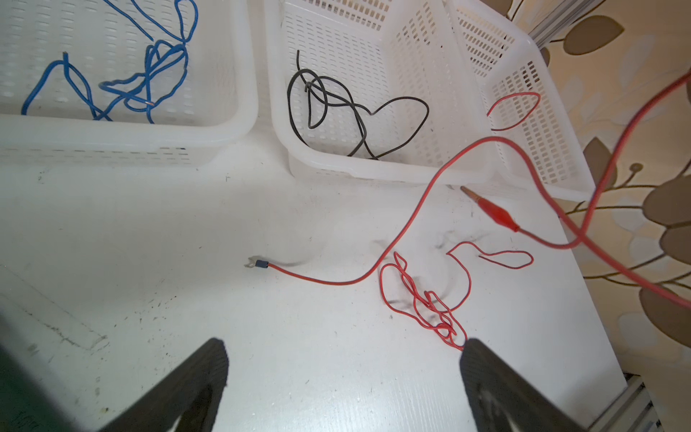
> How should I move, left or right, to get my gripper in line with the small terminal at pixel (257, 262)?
left
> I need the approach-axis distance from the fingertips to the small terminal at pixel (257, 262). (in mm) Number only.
136
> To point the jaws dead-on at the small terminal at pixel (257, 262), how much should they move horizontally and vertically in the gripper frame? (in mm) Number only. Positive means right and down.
(-85, 61)
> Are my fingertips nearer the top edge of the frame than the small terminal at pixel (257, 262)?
no
